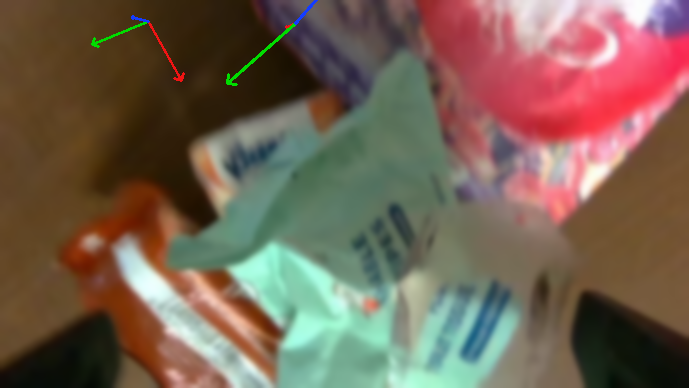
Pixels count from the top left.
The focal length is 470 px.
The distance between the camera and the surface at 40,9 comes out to 17 centimeters.
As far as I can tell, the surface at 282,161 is 15 centimeters from the camera.
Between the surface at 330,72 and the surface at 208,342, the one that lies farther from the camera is the surface at 208,342.
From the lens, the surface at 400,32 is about 13 centimeters away.
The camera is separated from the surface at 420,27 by 13 centimeters.
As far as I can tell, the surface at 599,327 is 9 centimeters from the camera.
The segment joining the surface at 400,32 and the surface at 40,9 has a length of 14 centimeters.
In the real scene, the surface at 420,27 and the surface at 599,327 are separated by 9 centimeters, point to point.
